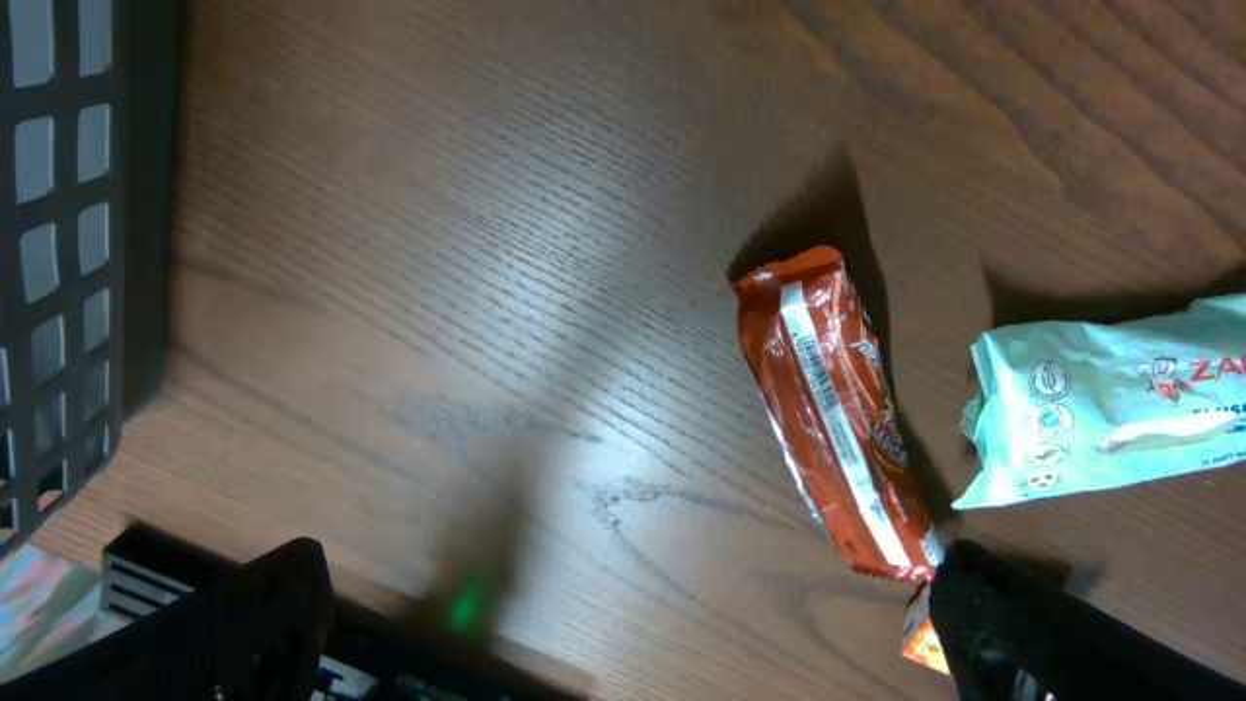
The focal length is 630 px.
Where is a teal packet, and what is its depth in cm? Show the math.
Position in the image: (1104, 409)
Endpoints: (1089, 325), (1111, 487)
Span in pixels = sqrt((1111 - 1089)**2 + (487 - 325)**2) = 163 px
True span ~ 5.9 cm
Depth = focal length * true span / span in pixels = 630 * 5.9 / 163 = 22.8 cm
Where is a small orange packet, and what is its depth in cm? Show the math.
Position in the image: (806, 337)
Endpoints: (783, 445), (893, 405)
Span in pixels = sqrt((893 - 783)**2 + (445 - 405)**2) = 117 px
True span ~ 4.6 cm
Depth = focal length * true span / span in pixels = 630 * 4.6 / 117 = 24.8 cm
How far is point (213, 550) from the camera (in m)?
0.384
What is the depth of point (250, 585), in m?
0.080
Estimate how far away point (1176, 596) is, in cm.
29.7
